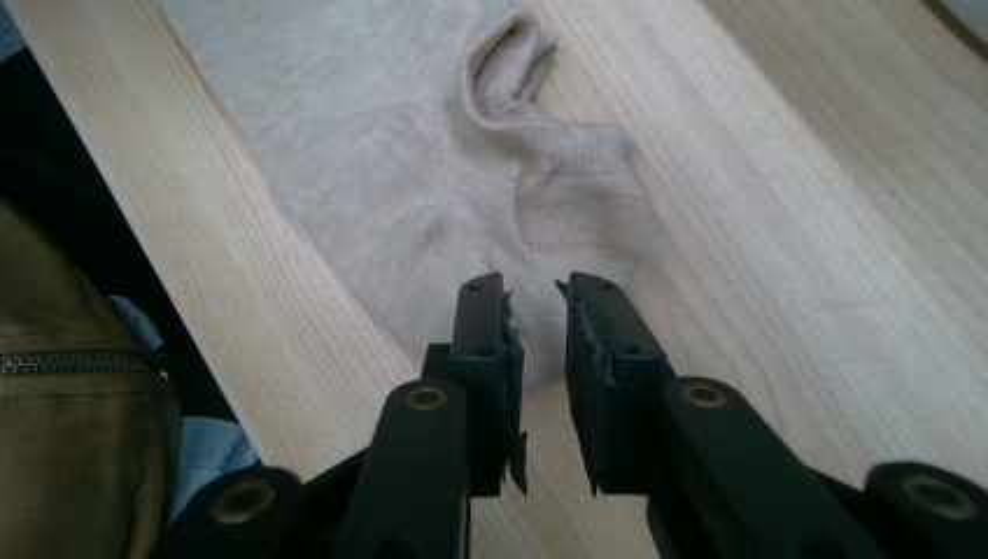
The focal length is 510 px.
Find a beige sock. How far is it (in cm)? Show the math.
Location: (443, 187)
Edges: (308, 229), (550, 40)
Size in the image = √((550 - 308)² + (229 - 40)²) = 307 px
Actual size ≈ 8.9 cm
Distance from the camera = focal length · actual size / size in the image = 510 · 8.9 / 307 = 14.8 cm
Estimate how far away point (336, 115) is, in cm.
15.0
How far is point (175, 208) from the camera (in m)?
0.152
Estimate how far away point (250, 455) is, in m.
0.225
